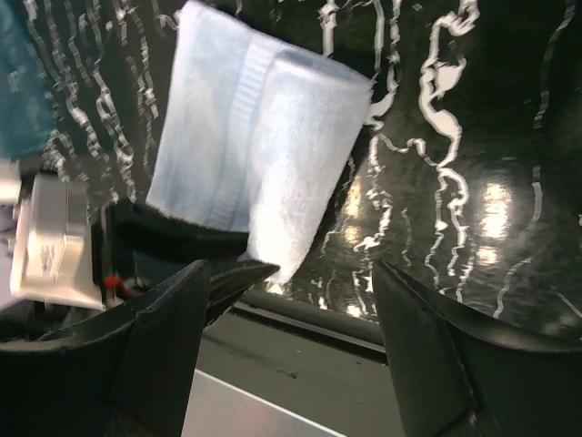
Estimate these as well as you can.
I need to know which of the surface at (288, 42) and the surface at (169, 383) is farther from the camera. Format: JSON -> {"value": "surface at (288, 42)"}
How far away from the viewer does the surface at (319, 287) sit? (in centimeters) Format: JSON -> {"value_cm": 32.8}
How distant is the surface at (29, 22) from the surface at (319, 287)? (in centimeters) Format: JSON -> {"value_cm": 42.0}
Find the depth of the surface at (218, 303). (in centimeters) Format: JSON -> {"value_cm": 28.0}
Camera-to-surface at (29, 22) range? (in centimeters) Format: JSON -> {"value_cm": 38.3}
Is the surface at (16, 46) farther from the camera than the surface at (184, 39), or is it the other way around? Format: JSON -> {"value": "surface at (16, 46)"}
